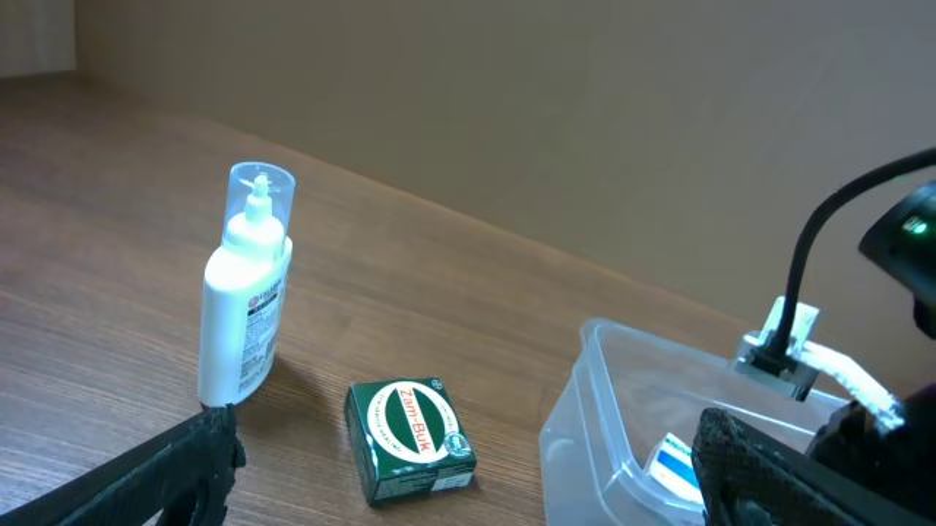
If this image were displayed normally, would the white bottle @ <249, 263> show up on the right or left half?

Left

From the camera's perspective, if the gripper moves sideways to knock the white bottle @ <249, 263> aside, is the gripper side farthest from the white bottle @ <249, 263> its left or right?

Right

